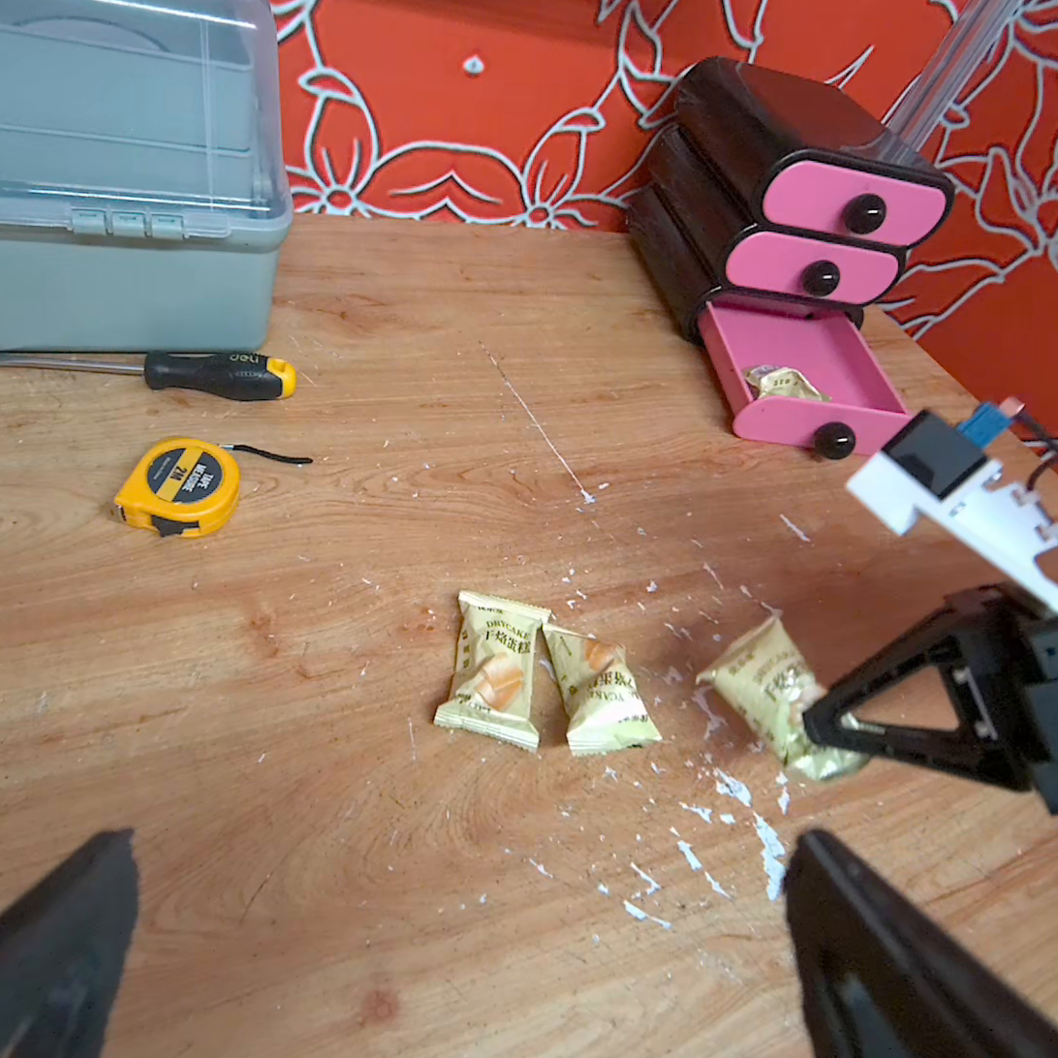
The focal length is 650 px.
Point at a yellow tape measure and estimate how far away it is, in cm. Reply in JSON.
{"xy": [181, 491], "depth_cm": 37.0}
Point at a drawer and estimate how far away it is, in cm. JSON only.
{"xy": [775, 261], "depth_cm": 58.1}
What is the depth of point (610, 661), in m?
0.351
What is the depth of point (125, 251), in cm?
38.6
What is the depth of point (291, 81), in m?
0.577
